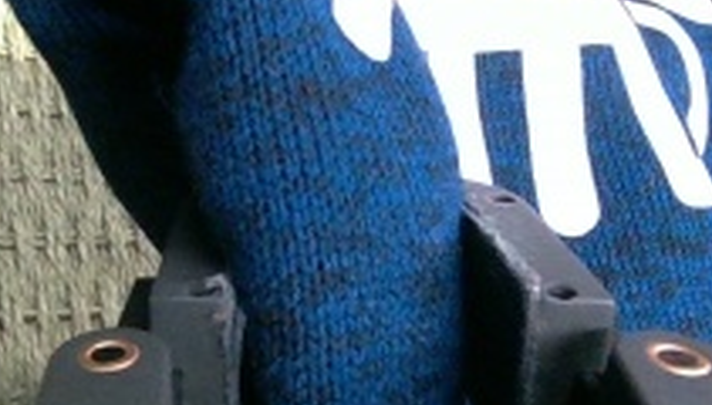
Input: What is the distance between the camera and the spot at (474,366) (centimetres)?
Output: 8.6 cm.
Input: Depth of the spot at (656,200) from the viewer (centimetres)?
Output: 15.4 cm.
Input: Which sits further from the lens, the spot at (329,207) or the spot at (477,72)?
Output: The spot at (477,72).
